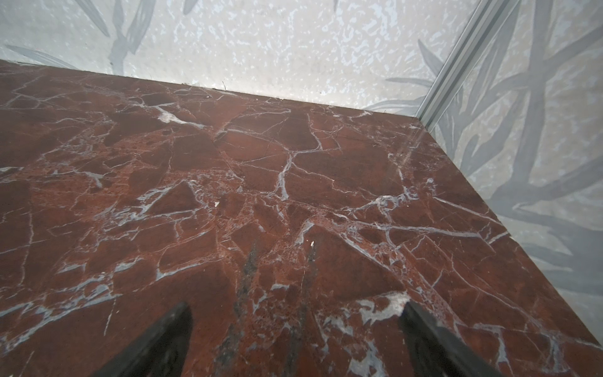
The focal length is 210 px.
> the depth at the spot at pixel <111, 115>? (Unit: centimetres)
28.0
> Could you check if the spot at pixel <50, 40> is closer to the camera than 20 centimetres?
no
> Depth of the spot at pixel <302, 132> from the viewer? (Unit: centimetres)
32.5
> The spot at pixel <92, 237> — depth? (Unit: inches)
6.9
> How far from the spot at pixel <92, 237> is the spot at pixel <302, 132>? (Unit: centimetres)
26.3
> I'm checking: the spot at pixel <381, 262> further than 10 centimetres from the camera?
yes
